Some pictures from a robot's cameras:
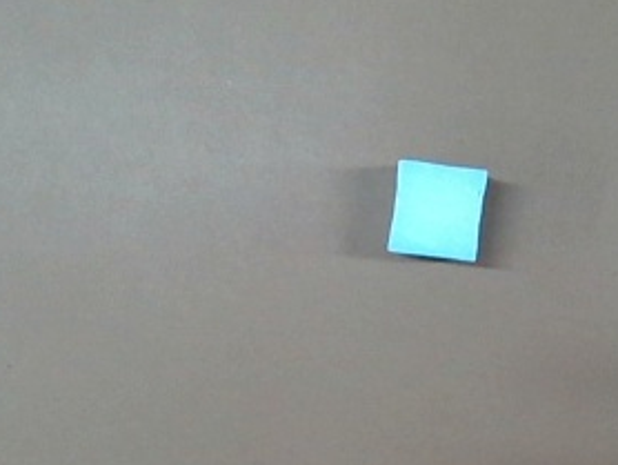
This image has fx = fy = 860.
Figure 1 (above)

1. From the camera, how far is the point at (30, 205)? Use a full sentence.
From the viewpoint of this photo, the point at (30, 205) is 26.8 in away.
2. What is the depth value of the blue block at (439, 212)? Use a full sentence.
Relative to the camera, the blue block at (439, 212) sits at a depth of 22.7 in.
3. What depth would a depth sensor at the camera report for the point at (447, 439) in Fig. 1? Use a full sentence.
Seen from the camera, the point at (447, 439) in Fig. 1 lies at a depth of 25.0 in.
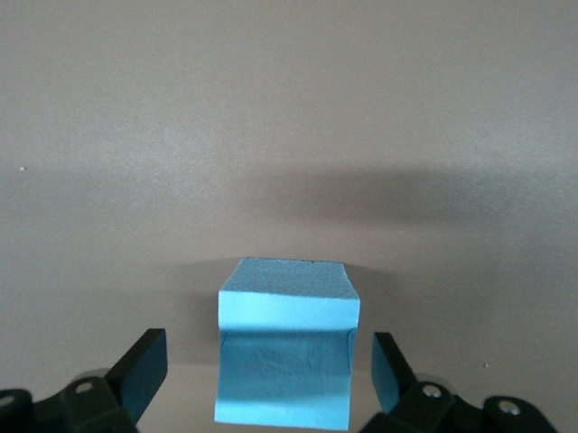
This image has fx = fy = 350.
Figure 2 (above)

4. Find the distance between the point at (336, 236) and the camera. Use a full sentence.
The image puts the point at (336, 236) at a depth of 8.0 in.
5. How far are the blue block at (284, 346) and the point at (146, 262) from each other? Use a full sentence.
The real-world distance between the blue block at (284, 346) and the point at (146, 262) is approximately 4.2 in.
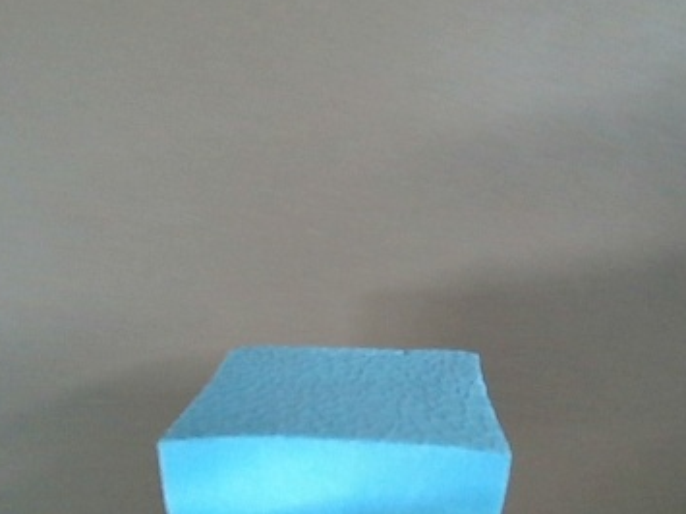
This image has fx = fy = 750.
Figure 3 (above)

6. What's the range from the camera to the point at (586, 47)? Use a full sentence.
The camera sees the point at (586, 47) at a depth of 10.9 in.
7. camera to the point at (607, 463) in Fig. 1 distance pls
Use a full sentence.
The depth of the point at (607, 463) in Fig. 1 is 24.3 in.
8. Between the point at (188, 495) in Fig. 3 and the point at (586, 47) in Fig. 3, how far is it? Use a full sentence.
The Euclidean distance from the point at (586, 47) in Fig. 3 to the point at (188, 495) in Fig. 3 measures 8.8 in.
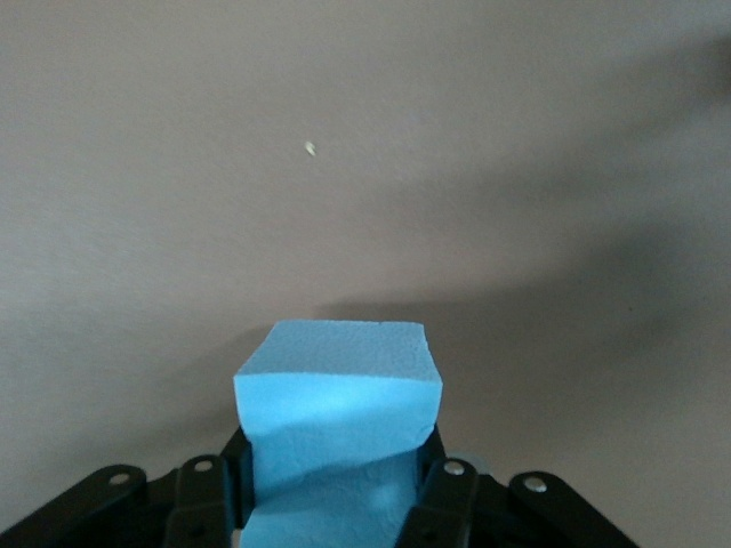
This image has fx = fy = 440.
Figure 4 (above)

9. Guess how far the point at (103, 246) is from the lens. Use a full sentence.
In this image, the depth of the point at (103, 246) is roughly 7.7 in.
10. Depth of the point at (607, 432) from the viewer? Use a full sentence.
The range from the camera to the point at (607, 432) is 9.5 in.
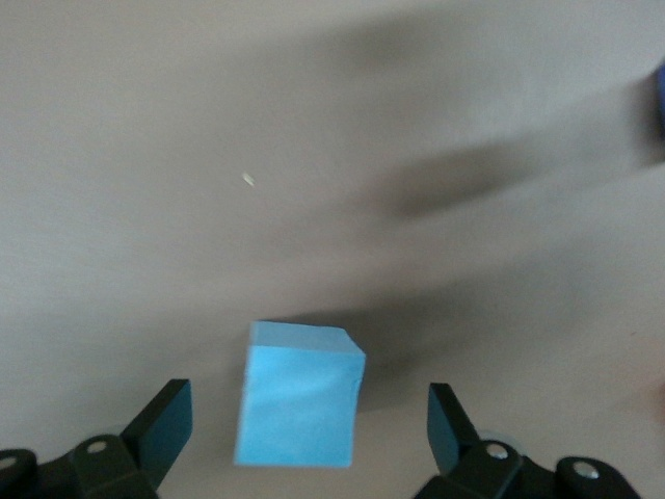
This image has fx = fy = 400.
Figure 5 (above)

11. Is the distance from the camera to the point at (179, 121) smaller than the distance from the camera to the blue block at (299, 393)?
no
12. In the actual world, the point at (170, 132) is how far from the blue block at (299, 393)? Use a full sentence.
The direct distance between the point at (170, 132) and the blue block at (299, 393) works out to 6.7 in.
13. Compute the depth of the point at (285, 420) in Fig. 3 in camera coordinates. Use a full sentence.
From the lens, the point at (285, 420) in Fig. 3 is about 5.2 in away.
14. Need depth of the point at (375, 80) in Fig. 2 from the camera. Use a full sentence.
The depth of the point at (375, 80) in Fig. 2 is 7.6 in.
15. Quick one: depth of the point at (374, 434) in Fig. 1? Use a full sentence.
From the look of it, the point at (374, 434) in Fig. 1 is 25.3 in from the camera.
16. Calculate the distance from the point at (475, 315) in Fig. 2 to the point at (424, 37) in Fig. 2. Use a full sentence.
A straight line from the point at (475, 315) in Fig. 2 to the point at (424, 37) in Fig. 2 would be 6.3 in long.
